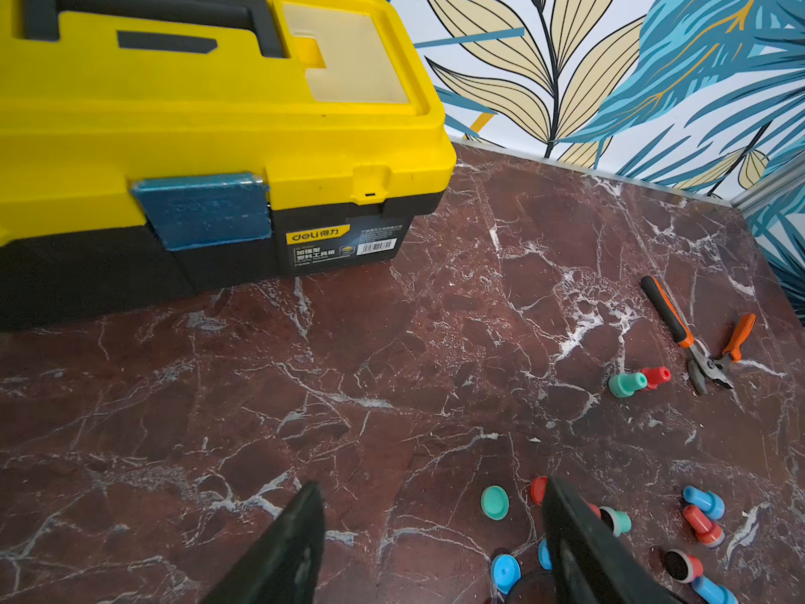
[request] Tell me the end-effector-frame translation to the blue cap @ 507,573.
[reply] 6.5 centimetres right; 25.5 centimetres down; 10.6 centimetres forward
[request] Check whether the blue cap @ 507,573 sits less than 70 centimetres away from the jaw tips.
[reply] Yes
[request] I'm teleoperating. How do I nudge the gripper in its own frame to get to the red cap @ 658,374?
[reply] 28.0 centimetres right; 18.0 centimetres down; 27.7 centimetres forward
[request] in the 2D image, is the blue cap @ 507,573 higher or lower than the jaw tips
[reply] Lower
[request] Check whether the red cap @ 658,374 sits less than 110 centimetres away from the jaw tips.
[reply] Yes
